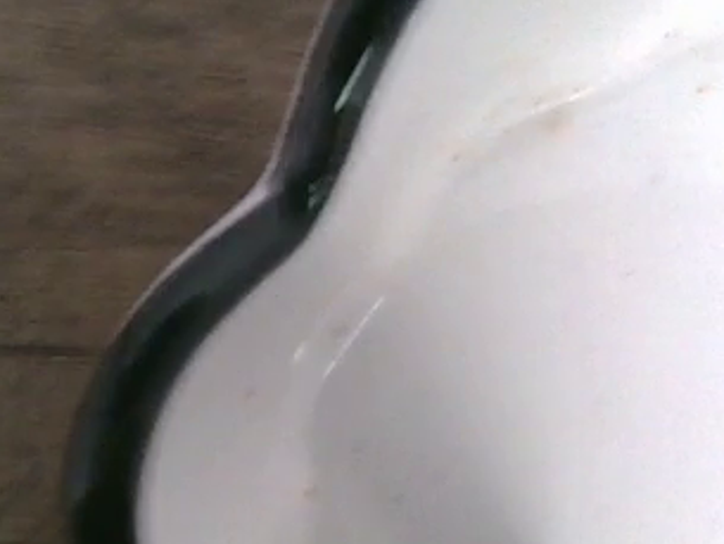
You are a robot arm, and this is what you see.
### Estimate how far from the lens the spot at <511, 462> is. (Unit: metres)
About 0.092 metres from the camera.

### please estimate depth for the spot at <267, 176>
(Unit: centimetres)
Roughly 9.2 centimetres.

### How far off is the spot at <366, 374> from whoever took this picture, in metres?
Looks like 0.090 metres.

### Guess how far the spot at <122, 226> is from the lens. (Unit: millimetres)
93 millimetres.

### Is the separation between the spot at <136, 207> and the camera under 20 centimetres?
Yes.

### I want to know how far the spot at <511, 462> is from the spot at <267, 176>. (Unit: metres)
That's roughly 0.037 metres.

